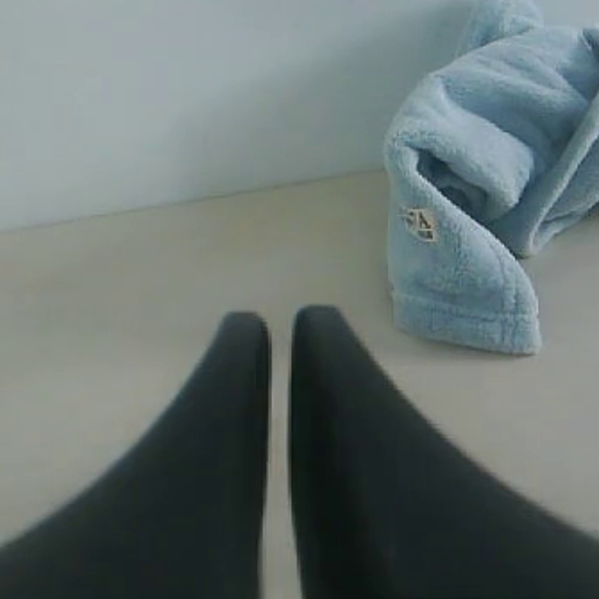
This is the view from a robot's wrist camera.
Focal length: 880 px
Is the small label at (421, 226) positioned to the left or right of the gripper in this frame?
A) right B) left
A

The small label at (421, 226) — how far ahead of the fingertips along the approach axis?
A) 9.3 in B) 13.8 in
B

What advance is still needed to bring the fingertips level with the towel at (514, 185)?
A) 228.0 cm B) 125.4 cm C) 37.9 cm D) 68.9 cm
C

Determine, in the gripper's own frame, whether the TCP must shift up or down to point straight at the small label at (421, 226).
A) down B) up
A

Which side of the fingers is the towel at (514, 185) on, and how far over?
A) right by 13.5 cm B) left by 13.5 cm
A

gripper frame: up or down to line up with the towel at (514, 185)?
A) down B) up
A

